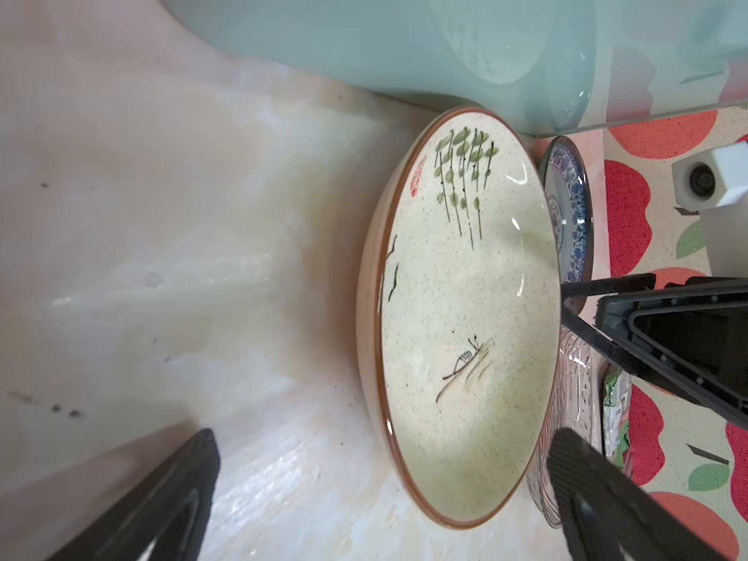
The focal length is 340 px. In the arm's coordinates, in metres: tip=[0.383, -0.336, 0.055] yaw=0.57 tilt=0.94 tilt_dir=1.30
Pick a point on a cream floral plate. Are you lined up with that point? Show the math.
Cream floral plate: pixel (459, 273)
Where the gripper would land if it went straight down: (299, 410)
Error right in the picture ≈ 0.101 m
Error up in the picture ≈ 0.048 m
Picture right, in the arm's axes = (cos(yaw), sin(yaw)) = (cos(0.57), sin(0.57)) = (0.842, 0.540)
Picture up, in the arm's axes = (-sin(yaw), cos(yaw)) = (-0.540, 0.842)
Move = error right × picture right + error up × picture up = 0.101 × (0.842, 0.540) + 0.048 × (-0.540, 0.842) = (0.059, 0.095) m
Target = tip + move = (0.383, -0.336) + (0.059, 0.095) = (0.442, -0.241) m
Distance to move = √(0.059² + 0.095²) = 0.112 m
Lined up (within 0.02 m)? 0.112 ≥ 0.02, so no
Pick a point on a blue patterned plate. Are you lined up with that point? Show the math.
Blue patterned plate: pixel (564, 171)
Where the gripper would land if it went straight down: (299, 410)
Error right in the picture ≈ 0.290 m
Error up in the picture ≈ 0.147 m
Picture right, in the arm's axes = (cos(yaw), sin(yaw)) = (cos(0.57), sin(0.57)) = (0.842, 0.540)
Picture up, in the arm's axes = (-sin(yaw), cos(yaw)) = (-0.540, 0.842)
Move = error right × picture right + error up × picture up = 0.290 × (0.842, 0.540) + 0.147 × (-0.540, 0.842) = (0.165, 0.280) m
Target = tip + move = (0.383, -0.336) + (0.165, 0.280) = (0.548, -0.056) m
Distance to move = √(0.165² + 0.280²) = 0.325 m
Lined up (within 0.02 m)? 0.325 ≥ 0.02, so no
